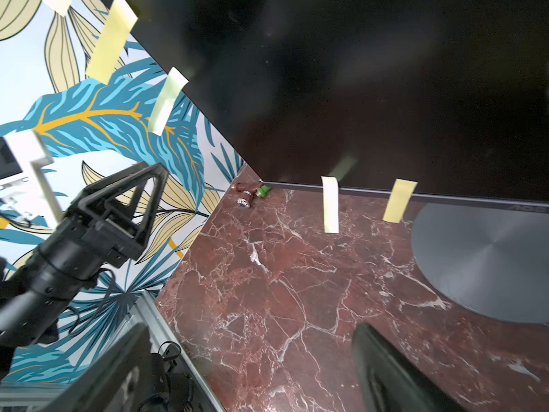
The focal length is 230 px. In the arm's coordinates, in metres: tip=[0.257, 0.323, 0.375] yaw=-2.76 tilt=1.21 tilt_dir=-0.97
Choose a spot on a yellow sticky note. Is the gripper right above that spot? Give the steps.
Yellow sticky note: pixel (121, 19)
Going straight down, the gripper lands at: (373, 388)
Gap right in the image ≈ -0.079 m
Gap up in the image ≈ 0.222 m
Image right, in the arm's axes = (cos(yaw), sin(yaw)) = (cos(-2.76), sin(-2.76)) = (-0.928, -0.372)
Image up, in the arm's axes = (-sin(yaw), cos(yaw)) = (0.372, -0.928)
Move = gap right × image right + gap up × image up = -0.079 × (-0.928, -0.372) + 0.222 × (0.372, -0.928) = (0.156, -0.177) m
Target = tip + move = (0.257, 0.323) + (0.156, -0.177) = (0.413, 0.146) m
Distance to move = √(0.156² + (-0.177)²) = 0.236 m
Lined up (within 0.02 m)? 0.236 ≥ 0.02, so no
